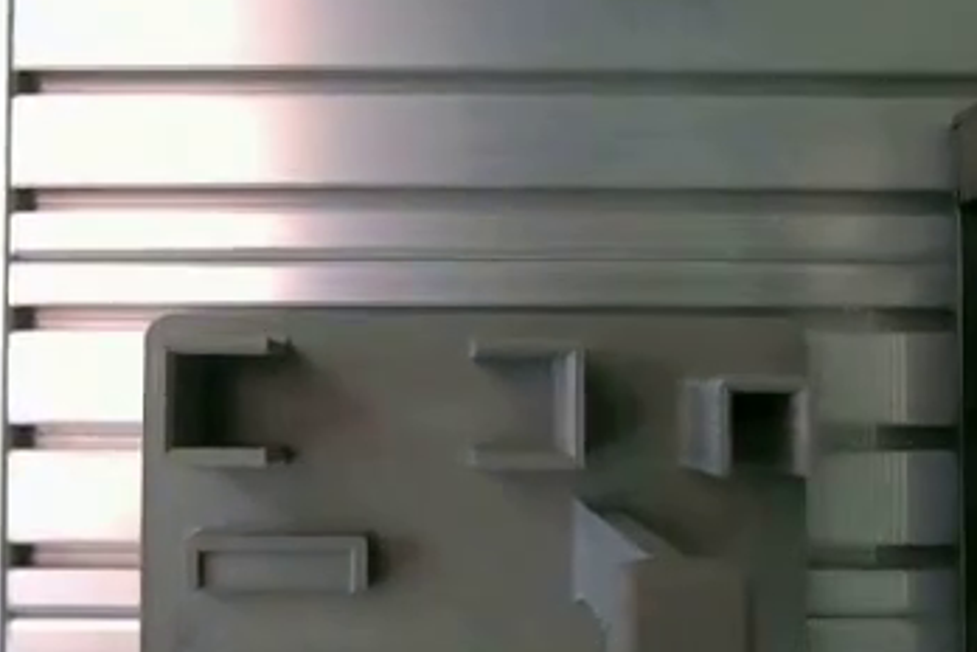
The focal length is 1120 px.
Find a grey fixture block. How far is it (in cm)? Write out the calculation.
Position in the image: (223, 560)
Edge pixels: (186, 563), (366, 563)
Apparent size = 366 - 186 = 180 px
Actual size ≈ 5.7 cm
Distance from the camera = focal length * actual size / apparent size = 1120 * 5.7 / 180 = 35.5 cm
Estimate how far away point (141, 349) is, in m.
0.368
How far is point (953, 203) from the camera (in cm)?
37.5
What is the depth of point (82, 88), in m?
0.378
